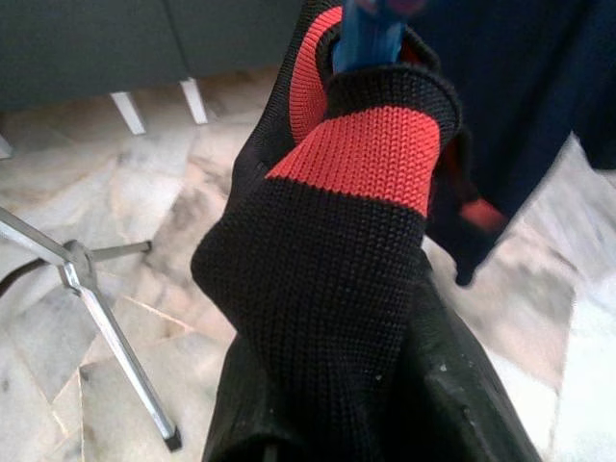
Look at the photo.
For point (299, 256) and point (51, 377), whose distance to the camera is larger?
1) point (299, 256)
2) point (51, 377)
2
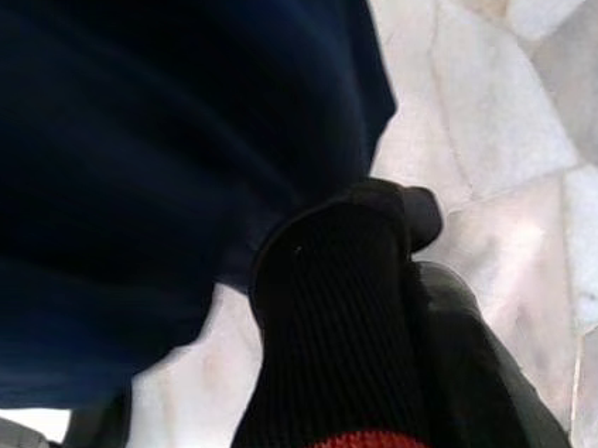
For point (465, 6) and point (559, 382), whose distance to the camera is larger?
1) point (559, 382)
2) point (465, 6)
2
